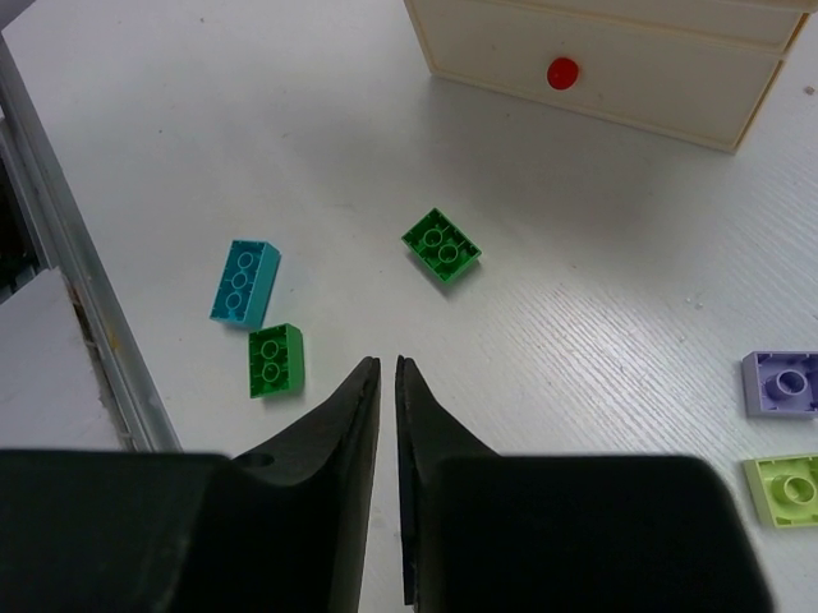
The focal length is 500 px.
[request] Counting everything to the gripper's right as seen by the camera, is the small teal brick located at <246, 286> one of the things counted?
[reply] No
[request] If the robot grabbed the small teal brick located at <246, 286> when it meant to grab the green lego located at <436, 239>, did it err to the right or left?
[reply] Left
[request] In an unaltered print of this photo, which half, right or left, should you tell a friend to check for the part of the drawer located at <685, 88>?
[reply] Right
